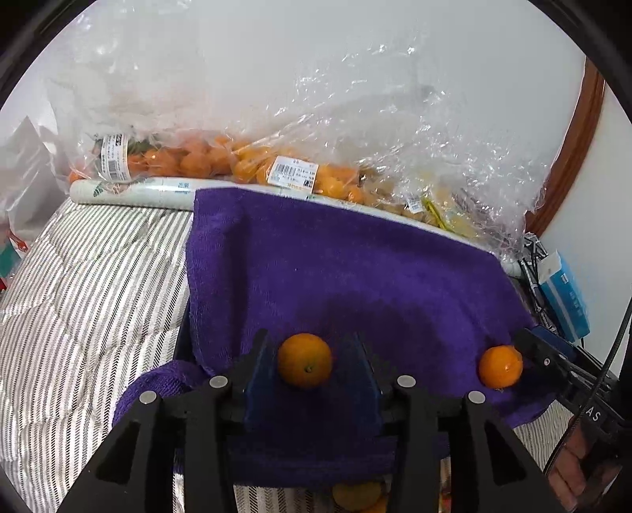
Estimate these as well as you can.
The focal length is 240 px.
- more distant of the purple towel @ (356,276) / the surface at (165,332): the purple towel @ (356,276)
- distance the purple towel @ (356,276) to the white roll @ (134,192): 0.241 m
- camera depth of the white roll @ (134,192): 0.194 m
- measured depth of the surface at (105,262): 0.158 m
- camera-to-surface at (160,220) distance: 0.208 m
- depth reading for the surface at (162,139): 0.227 m
